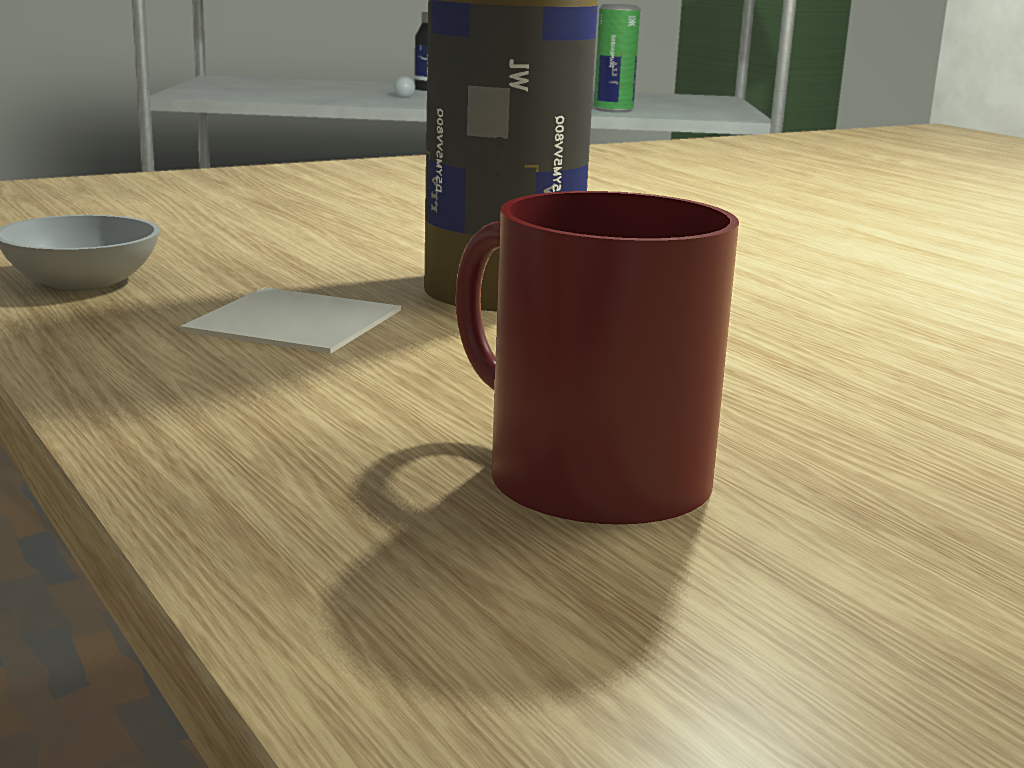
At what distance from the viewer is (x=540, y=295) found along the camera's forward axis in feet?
1.35

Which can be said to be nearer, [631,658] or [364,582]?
[631,658]

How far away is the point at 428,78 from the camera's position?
658 mm

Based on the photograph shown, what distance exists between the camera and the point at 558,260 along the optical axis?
15.85 inches

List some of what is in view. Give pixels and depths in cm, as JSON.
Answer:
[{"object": "bowl", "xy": [78, 261], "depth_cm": 64.7}, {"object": "tile", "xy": [293, 319], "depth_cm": 62.9}]

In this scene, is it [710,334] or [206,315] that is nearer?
[710,334]

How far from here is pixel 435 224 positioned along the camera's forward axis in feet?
2.20

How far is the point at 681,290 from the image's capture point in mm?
404

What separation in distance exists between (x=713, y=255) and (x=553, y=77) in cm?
25.3

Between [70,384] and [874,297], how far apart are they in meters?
0.44

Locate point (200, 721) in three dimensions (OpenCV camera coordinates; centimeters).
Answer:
(-8.4, 9.1, 34.0)

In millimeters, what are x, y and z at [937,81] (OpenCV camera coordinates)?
(501, -356, 1483)

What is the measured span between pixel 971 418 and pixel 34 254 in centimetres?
46.0

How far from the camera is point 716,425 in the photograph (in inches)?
17.38

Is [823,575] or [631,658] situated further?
[823,575]

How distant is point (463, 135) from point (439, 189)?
1.36 inches

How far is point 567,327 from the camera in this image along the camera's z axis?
408mm

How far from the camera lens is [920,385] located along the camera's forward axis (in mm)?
577
